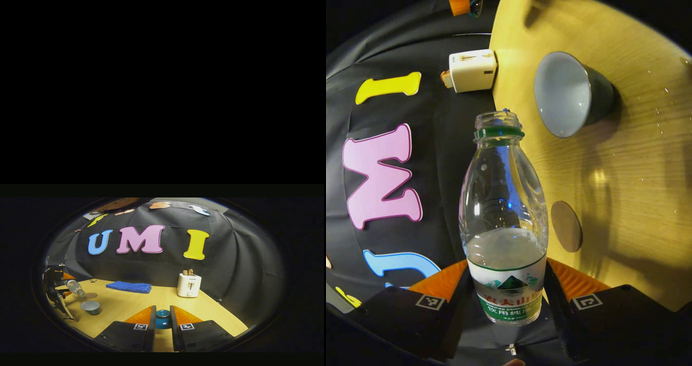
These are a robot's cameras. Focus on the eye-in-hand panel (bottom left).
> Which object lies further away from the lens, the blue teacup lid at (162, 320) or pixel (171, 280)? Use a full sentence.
As for the blue teacup lid at (162, 320) and pixel (171, 280), the farther away is pixel (171, 280).
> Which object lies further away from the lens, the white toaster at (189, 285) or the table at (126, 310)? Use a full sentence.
As for the white toaster at (189, 285) and the table at (126, 310), the farther away is the white toaster.
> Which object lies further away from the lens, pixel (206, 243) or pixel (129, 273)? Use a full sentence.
As for pixel (206, 243) and pixel (129, 273), the farther away is pixel (129, 273).
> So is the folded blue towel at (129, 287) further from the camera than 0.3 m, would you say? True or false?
true
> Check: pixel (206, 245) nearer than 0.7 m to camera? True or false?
true
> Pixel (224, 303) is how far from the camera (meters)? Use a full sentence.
The photo places pixel (224, 303) at a depth of 0.525 m.
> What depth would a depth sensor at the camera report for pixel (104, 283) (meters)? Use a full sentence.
As far as I can tell, pixel (104, 283) is 0.588 m from the camera.
